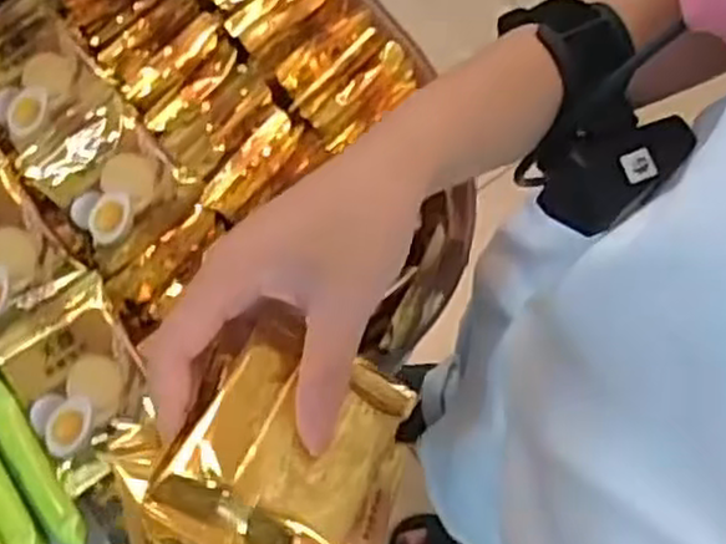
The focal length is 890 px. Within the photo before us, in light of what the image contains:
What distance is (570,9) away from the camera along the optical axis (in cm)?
37.6

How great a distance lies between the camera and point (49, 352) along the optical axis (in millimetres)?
460

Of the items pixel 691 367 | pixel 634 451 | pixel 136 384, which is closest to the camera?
pixel 691 367

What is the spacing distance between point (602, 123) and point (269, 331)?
16.3 centimetres

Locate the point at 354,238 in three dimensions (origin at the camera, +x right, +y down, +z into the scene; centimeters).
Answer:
(-0.4, -1.3, 33.3)

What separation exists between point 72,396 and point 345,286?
0.194m

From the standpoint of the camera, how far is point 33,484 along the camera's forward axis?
0.449 meters

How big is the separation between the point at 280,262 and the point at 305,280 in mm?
12

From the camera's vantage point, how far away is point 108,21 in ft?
1.744

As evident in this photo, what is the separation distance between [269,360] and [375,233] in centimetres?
6.2

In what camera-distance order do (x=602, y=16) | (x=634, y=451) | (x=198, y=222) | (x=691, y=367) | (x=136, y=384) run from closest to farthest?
(x=691, y=367), (x=634, y=451), (x=602, y=16), (x=136, y=384), (x=198, y=222)

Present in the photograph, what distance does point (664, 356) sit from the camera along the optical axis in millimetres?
279

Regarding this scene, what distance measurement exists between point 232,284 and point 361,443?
7.8 centimetres

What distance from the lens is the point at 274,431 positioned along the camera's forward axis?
1.066 ft

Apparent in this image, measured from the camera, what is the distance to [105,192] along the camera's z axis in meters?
0.481

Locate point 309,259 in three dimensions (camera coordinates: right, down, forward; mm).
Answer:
(-20, -5, 324)

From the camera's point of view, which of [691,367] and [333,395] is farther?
[333,395]

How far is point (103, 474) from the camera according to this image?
0.458 metres

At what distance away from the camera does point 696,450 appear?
0.271m

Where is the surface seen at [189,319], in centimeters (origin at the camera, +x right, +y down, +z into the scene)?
(-6.2, 1.7, 31.5)

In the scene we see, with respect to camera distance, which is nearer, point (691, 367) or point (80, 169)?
point (691, 367)

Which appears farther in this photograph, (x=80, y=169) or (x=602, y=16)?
(x=80, y=169)

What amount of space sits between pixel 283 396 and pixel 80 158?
0.774ft
